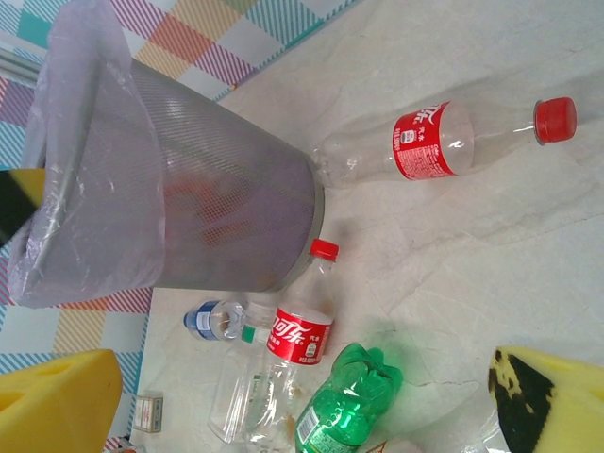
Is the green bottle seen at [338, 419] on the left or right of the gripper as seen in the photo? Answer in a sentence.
The side of the gripper that the green bottle seen at [338, 419] is on is the right.

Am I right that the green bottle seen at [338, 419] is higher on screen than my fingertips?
No.

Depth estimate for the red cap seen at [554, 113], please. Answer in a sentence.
Seen from the camera, the red cap seen at [554, 113] lies at a depth of 25.1 cm.

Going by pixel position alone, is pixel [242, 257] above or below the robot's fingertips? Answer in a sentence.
Pixel [242, 257] appears above the robot's fingertips in the image.

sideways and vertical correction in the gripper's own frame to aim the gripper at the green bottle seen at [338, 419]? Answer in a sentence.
It's 3.3 cm right and 21.7 cm down in the gripper's frame.

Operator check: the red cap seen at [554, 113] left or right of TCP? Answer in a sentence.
Aligning the TCP with the red cap seen at [554, 113] requires a shift to the right.

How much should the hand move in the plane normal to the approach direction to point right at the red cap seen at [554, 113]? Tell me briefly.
Shift 17.3 cm right and 3.2 cm up.

